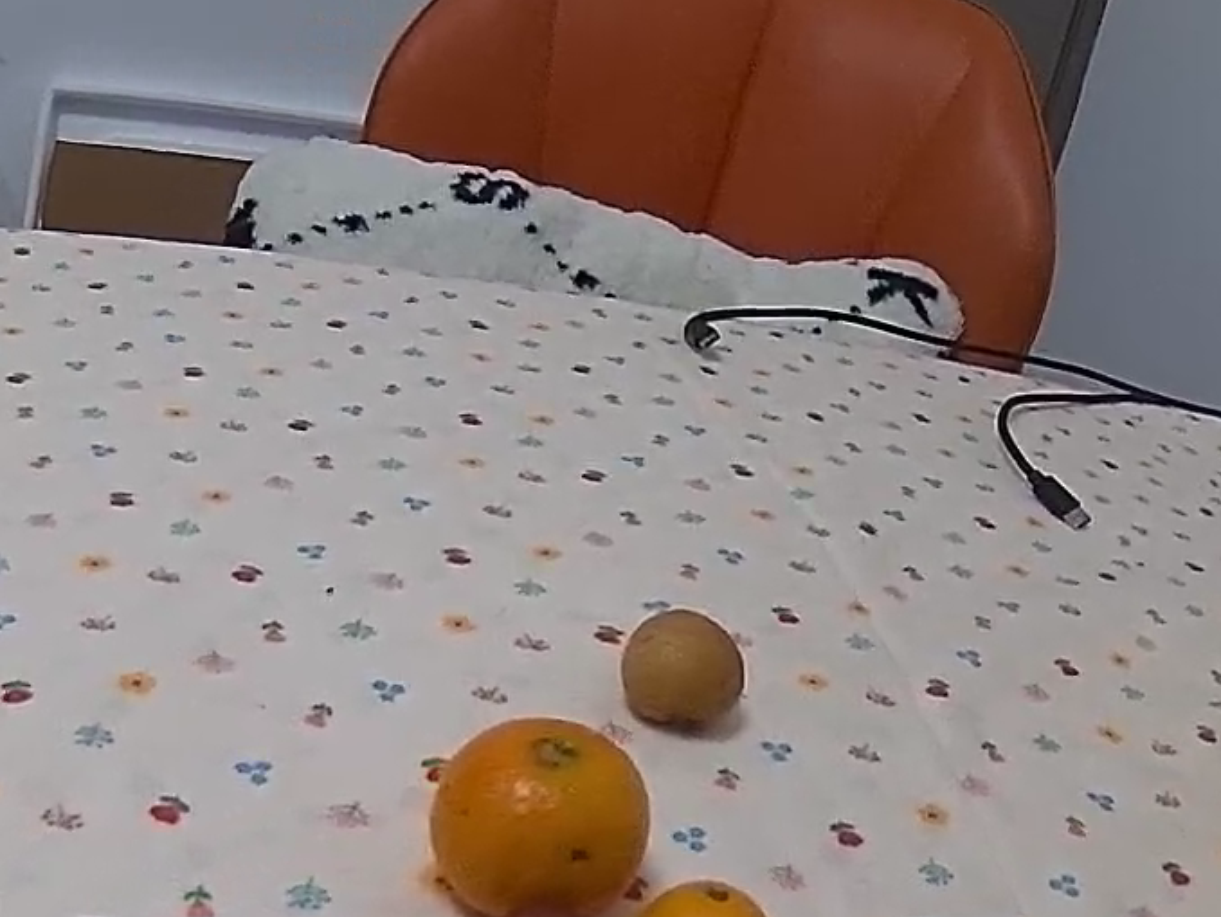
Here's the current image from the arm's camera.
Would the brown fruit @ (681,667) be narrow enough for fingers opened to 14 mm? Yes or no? no
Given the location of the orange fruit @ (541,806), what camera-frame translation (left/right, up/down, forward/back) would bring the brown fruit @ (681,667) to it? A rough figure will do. left 32 mm, down 21 mm, back 69 mm
